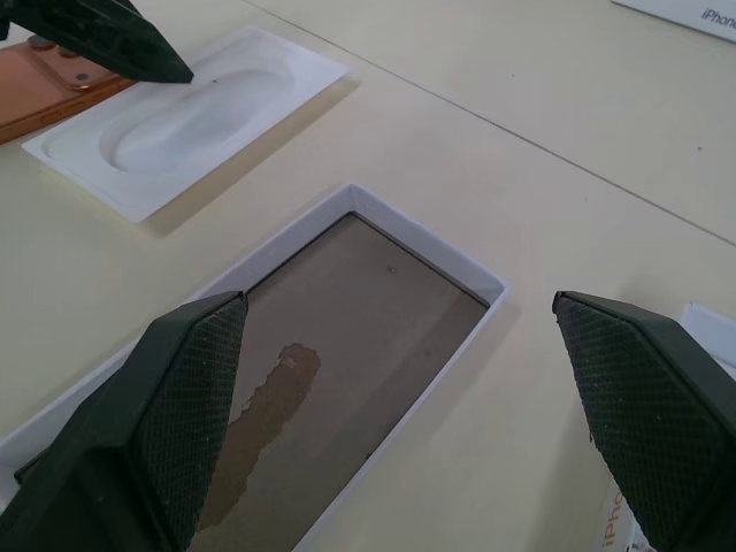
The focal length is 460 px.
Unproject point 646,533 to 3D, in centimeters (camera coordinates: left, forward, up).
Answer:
(-4.4, 6.9, -4.0)

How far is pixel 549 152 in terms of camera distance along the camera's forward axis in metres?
0.258

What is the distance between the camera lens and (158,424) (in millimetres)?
61

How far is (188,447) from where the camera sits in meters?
0.068

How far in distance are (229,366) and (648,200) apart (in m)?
0.243

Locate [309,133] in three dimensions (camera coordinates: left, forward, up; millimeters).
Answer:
(30, 258, 80)

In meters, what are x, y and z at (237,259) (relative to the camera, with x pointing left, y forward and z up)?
(0.056, 0.205, 0.007)

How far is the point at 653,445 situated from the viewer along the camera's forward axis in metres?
0.068

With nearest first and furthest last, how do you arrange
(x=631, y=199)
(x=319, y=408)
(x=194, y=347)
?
(x=194, y=347) → (x=319, y=408) → (x=631, y=199)

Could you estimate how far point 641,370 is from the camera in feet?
0.233

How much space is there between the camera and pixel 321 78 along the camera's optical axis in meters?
0.290

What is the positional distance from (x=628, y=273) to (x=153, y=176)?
240mm

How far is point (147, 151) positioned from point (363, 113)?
12.4 cm

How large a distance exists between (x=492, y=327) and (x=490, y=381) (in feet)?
0.077

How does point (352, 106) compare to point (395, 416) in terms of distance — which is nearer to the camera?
point (395, 416)

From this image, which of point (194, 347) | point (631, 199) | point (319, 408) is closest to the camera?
point (194, 347)

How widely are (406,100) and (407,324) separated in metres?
0.154

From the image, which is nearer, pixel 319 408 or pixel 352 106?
pixel 319 408

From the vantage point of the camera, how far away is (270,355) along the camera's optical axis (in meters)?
0.181

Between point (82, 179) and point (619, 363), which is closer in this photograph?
point (619, 363)

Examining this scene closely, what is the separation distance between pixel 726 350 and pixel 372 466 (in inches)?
5.92

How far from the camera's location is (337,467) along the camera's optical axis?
160 mm

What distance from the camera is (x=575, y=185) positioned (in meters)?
0.242
